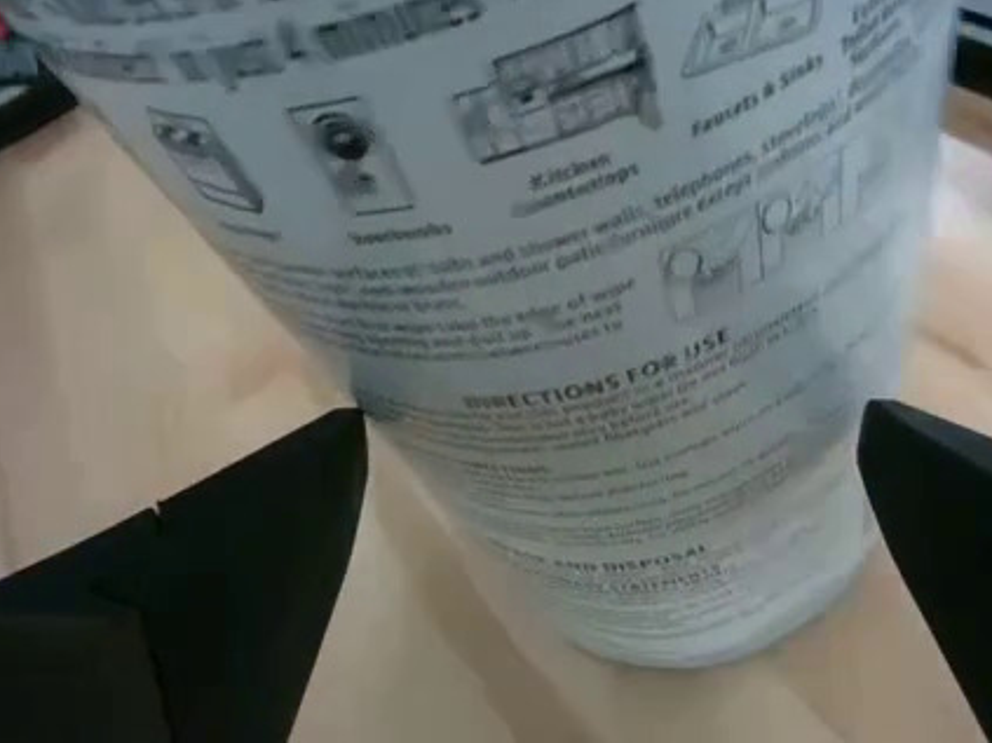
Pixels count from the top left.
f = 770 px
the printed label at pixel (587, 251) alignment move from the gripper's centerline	0.8cm left / 3.7cm up
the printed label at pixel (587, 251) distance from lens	6.9cm
